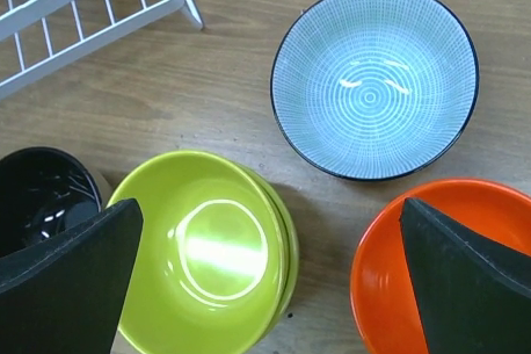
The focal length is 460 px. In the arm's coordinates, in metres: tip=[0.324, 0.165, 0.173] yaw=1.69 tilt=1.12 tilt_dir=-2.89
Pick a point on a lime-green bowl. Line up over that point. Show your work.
Lime-green bowl: pixel (208, 276)
Where the gripper would land: (342, 233)
Gap right in the image ≈ -0.079 m
Gap up in the image ≈ -0.026 m
Image right, in the arm's axes = (cos(yaw), sin(yaw)) = (cos(1.69), sin(1.69)) = (-0.119, 0.993)
Image up, in the arm's axes = (-sin(yaw), cos(yaw)) = (-0.993, -0.119)
Move = gap right * image right + gap up * image up = -0.079 * (-0.119, 0.993) + (-0.026) * (-0.993, -0.119) = (0.035, -0.075) m
Target = tip + move = (0.324, 0.165) + (0.035, -0.075) = (0.359, 0.090) m
Distance to move = sqrt(0.035^2 + (-0.075)^2) = 0.083 m
Already lined up (within 0.02 m)? 0.083 >= 0.02, so no
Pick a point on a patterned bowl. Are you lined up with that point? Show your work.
Patterned bowl: pixel (375, 76)
Where the gripper would land: (342, 233)
Gap right in the image ≈ 0.028 m
Gap up in the image ≈ 0.097 m
Image right, in the arm's axes = (cos(yaw), sin(yaw)) = (cos(1.69), sin(1.69)) = (-0.119, 0.993)
Image up, in the arm's axes = (-sin(yaw), cos(yaw)) = (-0.993, -0.119)
Move = gap right * image right + gap up * image up = 0.028 * (-0.119, 0.993) + 0.097 * (-0.993, -0.119) = (-0.100, 0.016) m
Target = tip + move = (0.324, 0.165) + (-0.100, 0.016) = (0.224, 0.181) m
Distance to move = sqrt((-0.100)^2 + 0.016^2) = 0.101 m
Lined up (within 0.02 m)? 0.101 >= 0.02, so no
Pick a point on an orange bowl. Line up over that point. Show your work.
Orange bowl: pixel (488, 207)
Where the gripper would land: (342, 233)
Gap right in the image ≈ 0.084 m
Gap up in the image ≈ 0.009 m
Image right, in the arm's axes = (cos(yaw), sin(yaw)) = (cos(1.69), sin(1.69)) = (-0.119, 0.993)
Image up, in the arm's axes = (-sin(yaw), cos(yaw)) = (-0.993, -0.119)
Move = gap right * image right + gap up * image up = 0.084 * (-0.119, 0.993) + 0.009 * (-0.993, -0.119) = (-0.019, 0.082) m
Target = tip + move = (0.324, 0.165) + (-0.019, 0.082) = (0.305, 0.247) m
Distance to move = sqrt((-0.019)^2 + 0.082^2) = 0.084 m
Already lined up (within 0.02 m)? 0.084 >= 0.02, so no
